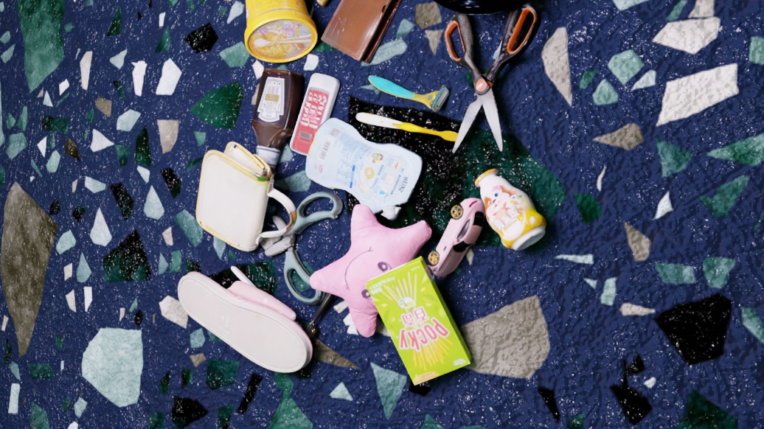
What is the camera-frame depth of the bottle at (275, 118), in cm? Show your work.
Edge pixels: (297, 73), (271, 168)
Actual size across the line of sight ≈ 16.6 cm
Size in the image = √((297 - 271)² + (168 - 73)²) = 98 px
Focal length ≈ 680 px
Depth = focal length · actual size / size in the image = 680 · 16.6 / 98 = 115.2 cm
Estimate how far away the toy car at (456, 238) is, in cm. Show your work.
Edge pixels: (478, 198), (437, 278)
Actual size across the line of sight ≈ 12.4 cm
Size in the image = √((478 - 437)² + (278 - 198)²) = 90 px
Depth = focal length · actual size / size in the image = 680 · 12.4 / 90 = 93.7 cm
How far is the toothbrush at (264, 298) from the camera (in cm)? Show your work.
Edge pixels: (230, 269), (295, 319)
Actual size across the line of sight ≈ 13.5 cm
Size in the image = √((295 - 230)² + (319 - 269)²) = 82 px
Depth = focal length · actual size / size in the image = 680 · 13.5 / 82 = 112.0 cm
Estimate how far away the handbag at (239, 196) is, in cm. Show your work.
Edge pixels: (242, 145), (242, 251)
Actual size across the line of sight ≈ 17.3 cm
Size in the image = 251 - 145 = 106 px
Depth = focal length · actual size / size in the image = 680 · 17.3 / 106 = 111.0 cm
